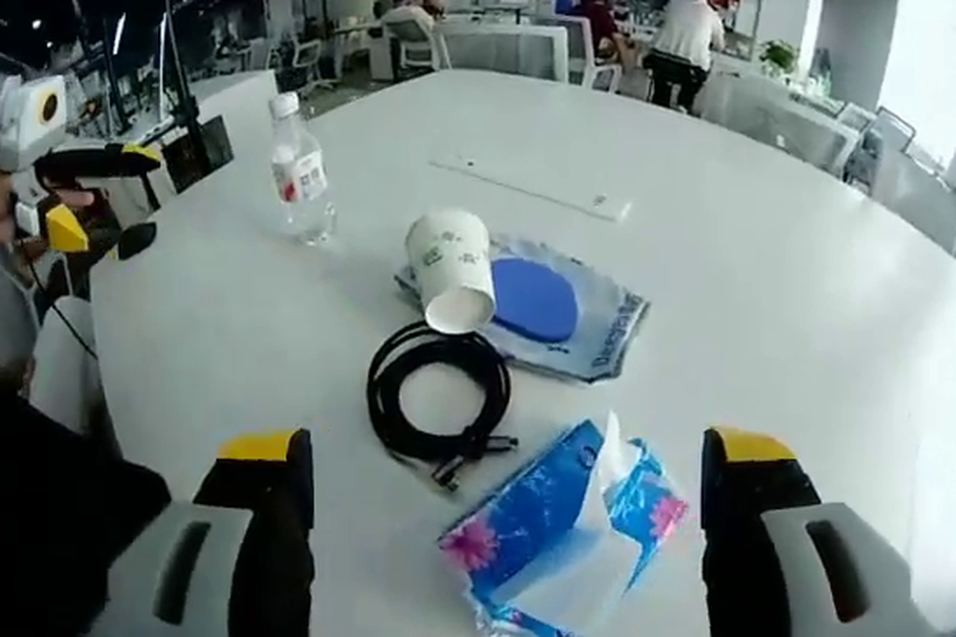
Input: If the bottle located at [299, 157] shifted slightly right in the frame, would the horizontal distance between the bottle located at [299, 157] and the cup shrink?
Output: yes
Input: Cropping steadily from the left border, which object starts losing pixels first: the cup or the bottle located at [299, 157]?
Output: the bottle
